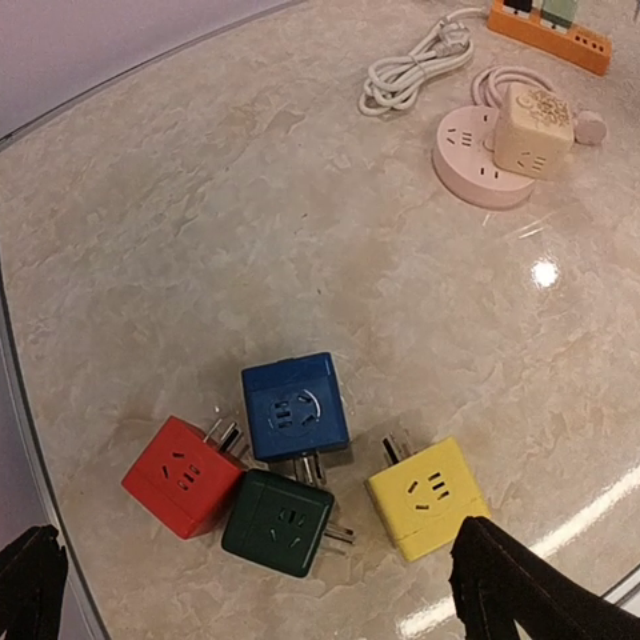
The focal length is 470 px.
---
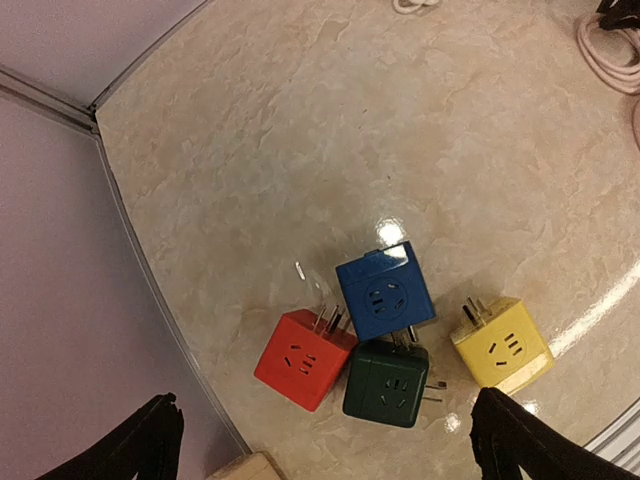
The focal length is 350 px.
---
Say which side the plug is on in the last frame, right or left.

right

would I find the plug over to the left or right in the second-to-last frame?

left

